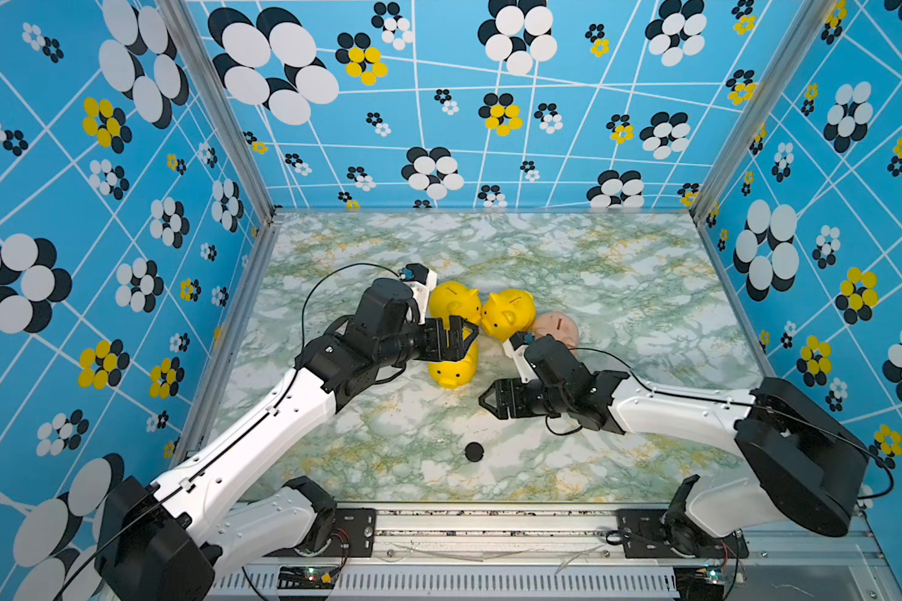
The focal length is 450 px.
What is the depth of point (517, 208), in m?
1.270
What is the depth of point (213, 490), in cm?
42.1
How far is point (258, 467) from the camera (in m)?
0.460
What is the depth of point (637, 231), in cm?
118.2
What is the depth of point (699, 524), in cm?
62.7
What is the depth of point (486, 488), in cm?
80.1
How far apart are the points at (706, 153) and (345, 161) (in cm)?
90.6
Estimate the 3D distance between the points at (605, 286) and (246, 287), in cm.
87.9
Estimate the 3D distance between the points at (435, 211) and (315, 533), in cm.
81.6
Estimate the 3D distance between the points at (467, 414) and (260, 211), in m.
0.784
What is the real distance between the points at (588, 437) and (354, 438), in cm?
44.0
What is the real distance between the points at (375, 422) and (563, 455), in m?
0.359
